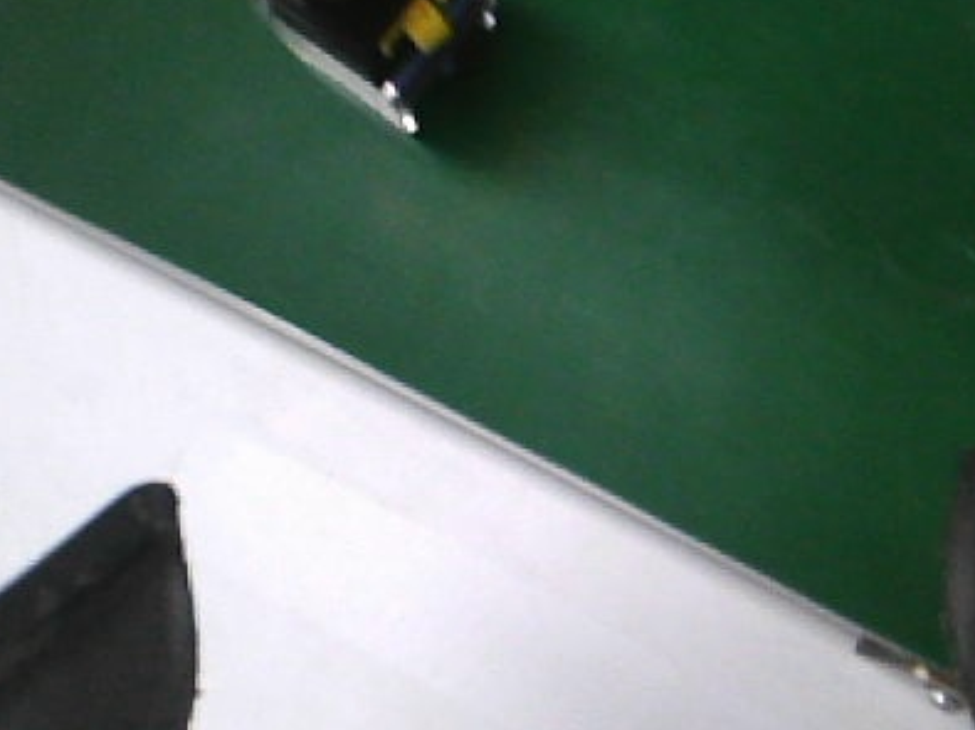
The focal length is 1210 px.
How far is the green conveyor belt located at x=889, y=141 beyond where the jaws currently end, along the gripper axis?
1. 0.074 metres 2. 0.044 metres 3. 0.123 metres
3. 0.123 metres

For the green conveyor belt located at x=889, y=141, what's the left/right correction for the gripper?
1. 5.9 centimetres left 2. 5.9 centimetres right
2. 5.9 centimetres right

